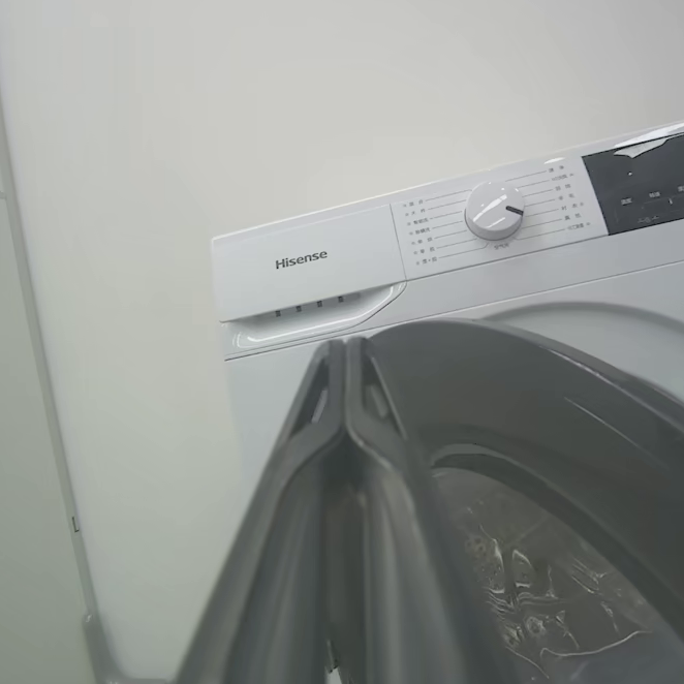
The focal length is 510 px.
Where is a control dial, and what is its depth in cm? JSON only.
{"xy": [494, 207], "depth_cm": 49.7}
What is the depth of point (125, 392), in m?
1.20
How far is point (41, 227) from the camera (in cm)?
125.2
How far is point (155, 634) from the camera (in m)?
1.15
